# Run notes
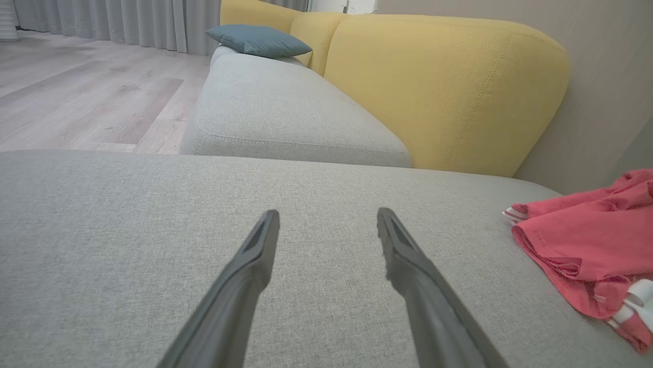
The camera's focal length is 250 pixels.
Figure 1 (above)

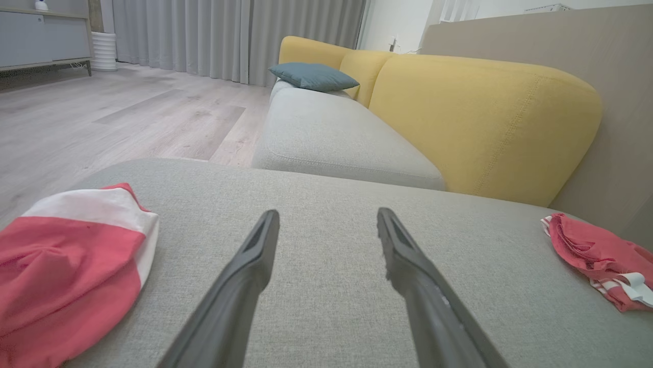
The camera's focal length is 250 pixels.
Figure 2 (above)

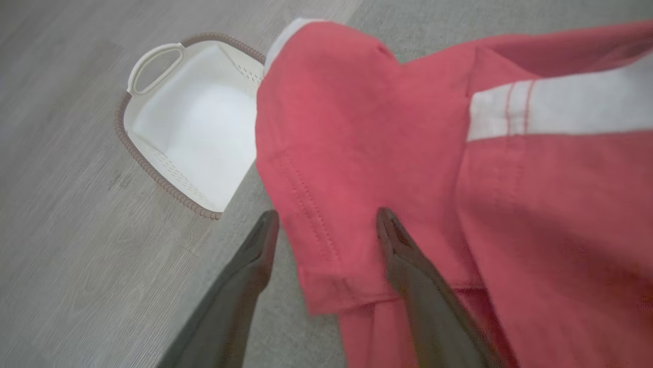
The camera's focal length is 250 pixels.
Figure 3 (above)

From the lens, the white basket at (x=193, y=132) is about 18 inches away.
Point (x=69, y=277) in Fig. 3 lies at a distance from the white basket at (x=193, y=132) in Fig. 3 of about 15 inches.
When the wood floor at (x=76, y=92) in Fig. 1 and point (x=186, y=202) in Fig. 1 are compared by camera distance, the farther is the wood floor at (x=76, y=92) in Fig. 1.
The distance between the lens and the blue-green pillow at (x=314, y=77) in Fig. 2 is 63 inches.
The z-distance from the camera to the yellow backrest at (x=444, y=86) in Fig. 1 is 25 inches.
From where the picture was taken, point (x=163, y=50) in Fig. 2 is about 121 inches away.
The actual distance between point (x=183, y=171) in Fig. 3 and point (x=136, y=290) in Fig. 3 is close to 10 inches.
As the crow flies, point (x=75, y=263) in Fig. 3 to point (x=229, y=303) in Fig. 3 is 25 inches.
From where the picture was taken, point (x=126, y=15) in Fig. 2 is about 112 inches away.
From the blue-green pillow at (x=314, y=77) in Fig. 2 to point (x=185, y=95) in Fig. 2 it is 54 inches.
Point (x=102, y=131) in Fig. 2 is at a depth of 50 inches.
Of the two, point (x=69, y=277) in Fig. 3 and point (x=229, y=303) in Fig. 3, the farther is point (x=69, y=277) in Fig. 3.
